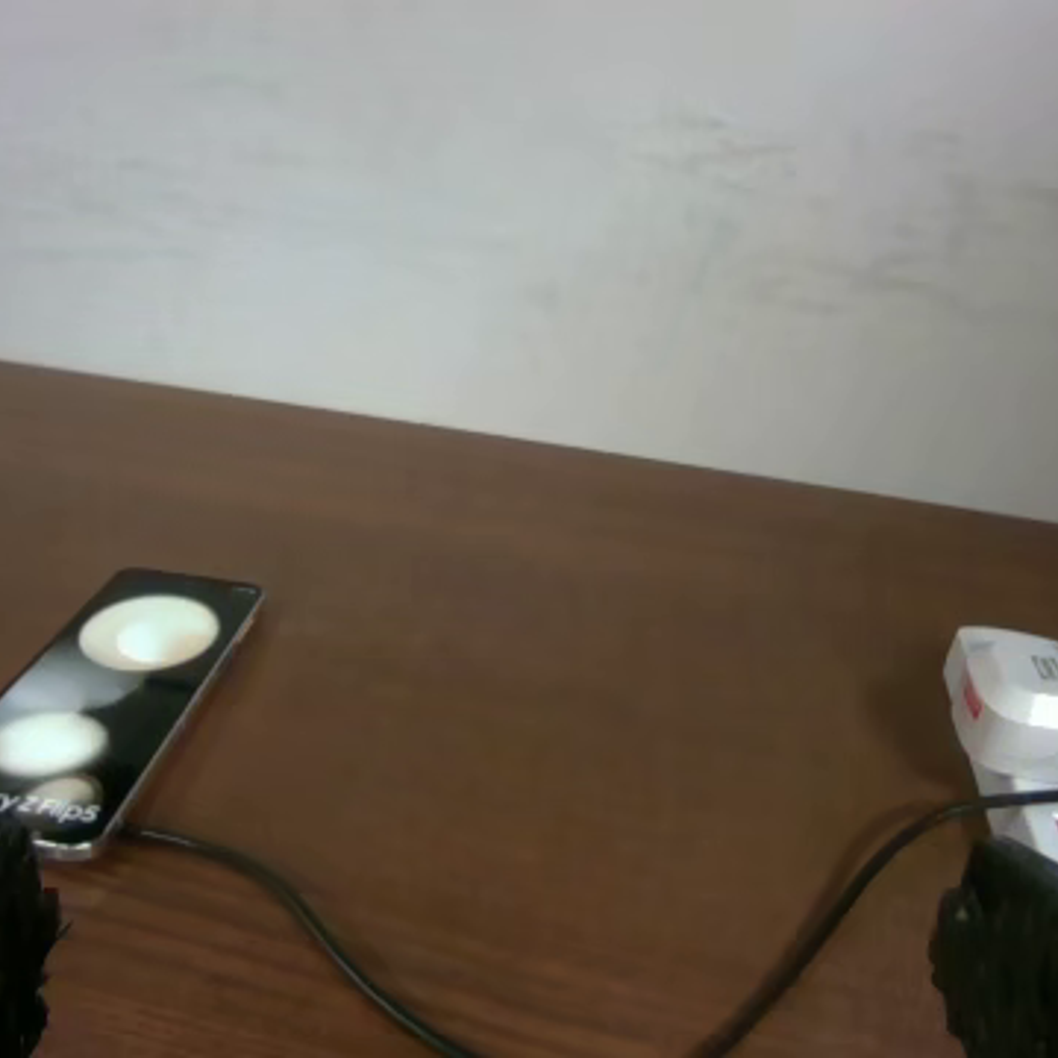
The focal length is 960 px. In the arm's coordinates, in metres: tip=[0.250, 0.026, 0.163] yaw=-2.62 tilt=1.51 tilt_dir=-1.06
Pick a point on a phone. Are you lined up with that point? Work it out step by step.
Phone: at (92, 706)
Spot straight below the gripper: below the image
Offset right in the image: about -0.143 m
Offset up in the image: about 0.214 m
Image right, in the arm's axes = (cos(yaw), sin(yaw)) = (cos(-2.62), sin(-2.62)) = (-0.867, -0.498)
Image up, in the arm's axes = (-sin(yaw), cos(yaw)) = (0.498, -0.867)
Move = offset right * image right + offset up * image up = -0.143 * (-0.867, -0.498) + 0.214 * (0.498, -0.867) = (0.231, -0.114) m
New position = tip + move = (0.250, 0.026) + (0.231, -0.114) = (0.481, -0.088) m
Distance to move = sqrt(0.231^2 + (-0.114)^2) = 0.258 m
Lined up (within 0.02 m)? 0.258 >= 0.02, so no
